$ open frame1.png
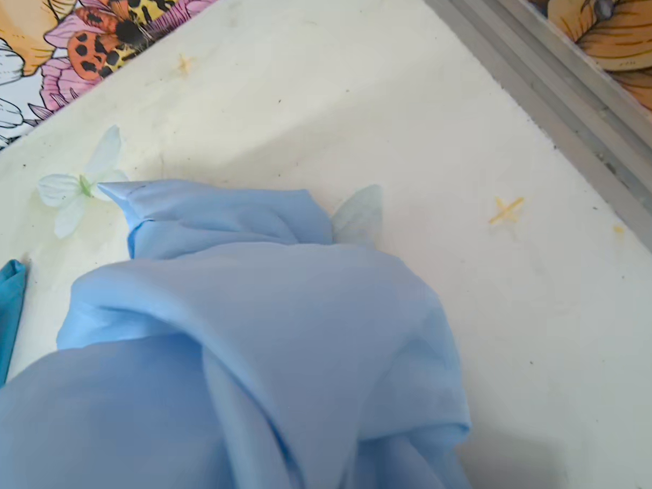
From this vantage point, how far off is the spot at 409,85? 27.8 cm.
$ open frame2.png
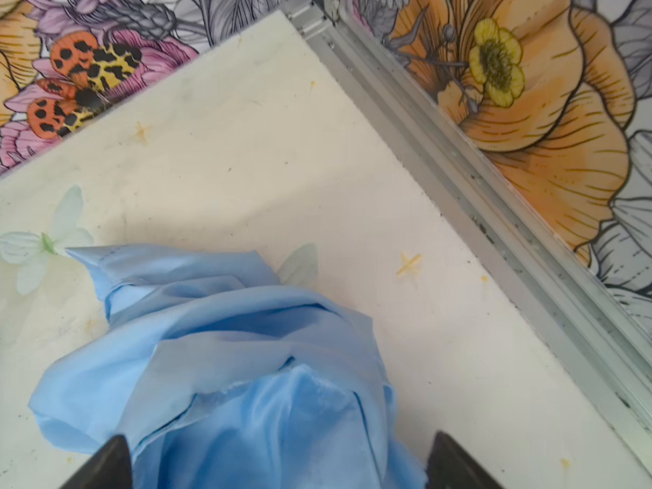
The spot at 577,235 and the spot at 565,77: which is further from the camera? The spot at 577,235.
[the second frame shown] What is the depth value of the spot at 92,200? 34.8 cm.
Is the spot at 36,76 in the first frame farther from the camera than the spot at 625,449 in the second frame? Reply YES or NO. YES.
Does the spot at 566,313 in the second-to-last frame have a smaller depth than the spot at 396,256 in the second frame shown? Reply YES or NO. YES.
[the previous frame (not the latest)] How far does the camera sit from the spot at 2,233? 32.5 cm.
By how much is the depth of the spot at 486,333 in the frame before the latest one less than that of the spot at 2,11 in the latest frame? 7.8 cm.
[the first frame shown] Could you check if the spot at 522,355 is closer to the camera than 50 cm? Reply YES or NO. YES.
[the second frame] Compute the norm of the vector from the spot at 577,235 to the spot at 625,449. 14.8 cm.
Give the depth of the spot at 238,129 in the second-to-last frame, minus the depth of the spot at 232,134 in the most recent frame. -5.9 cm.
